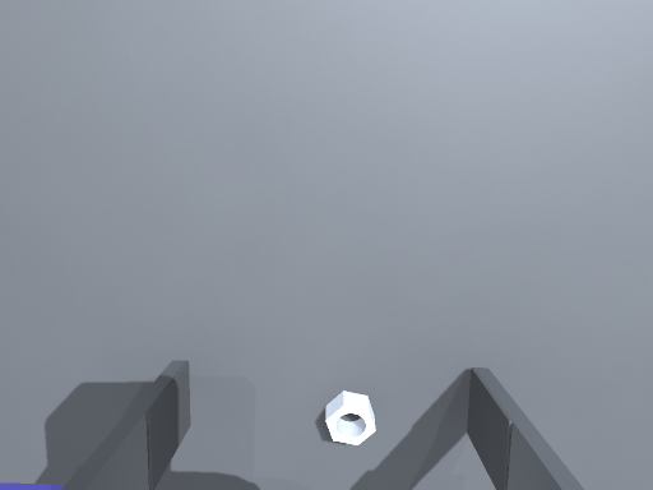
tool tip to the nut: 1.4 cm
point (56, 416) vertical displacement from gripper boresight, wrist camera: down by 1.1 cm
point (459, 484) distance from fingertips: 5.5 cm
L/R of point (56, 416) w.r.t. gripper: left
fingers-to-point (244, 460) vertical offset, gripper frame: down by 2.6 cm
